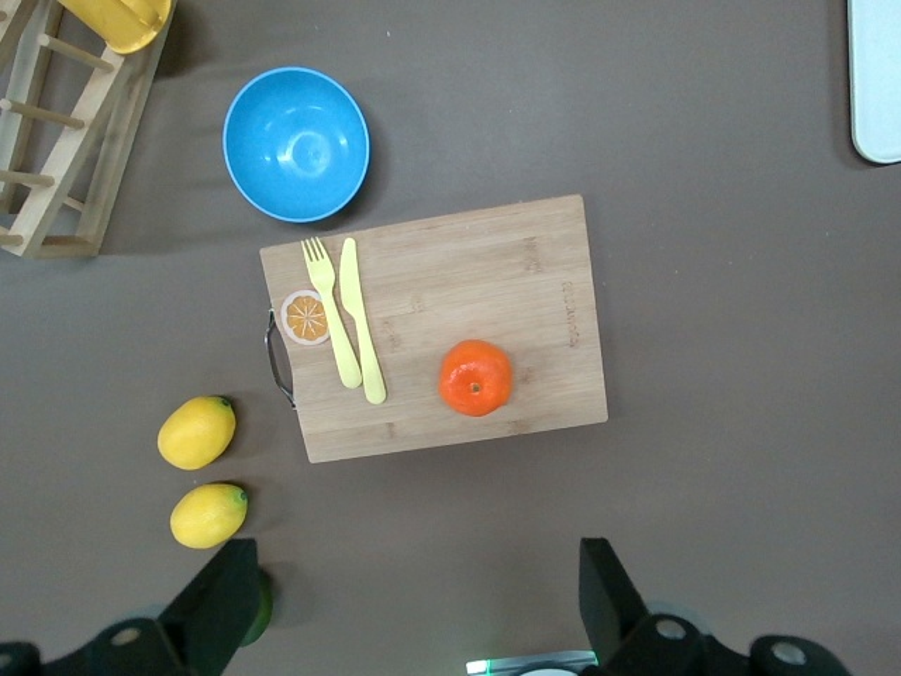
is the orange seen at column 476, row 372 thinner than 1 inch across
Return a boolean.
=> False
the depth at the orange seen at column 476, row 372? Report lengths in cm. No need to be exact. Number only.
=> 51
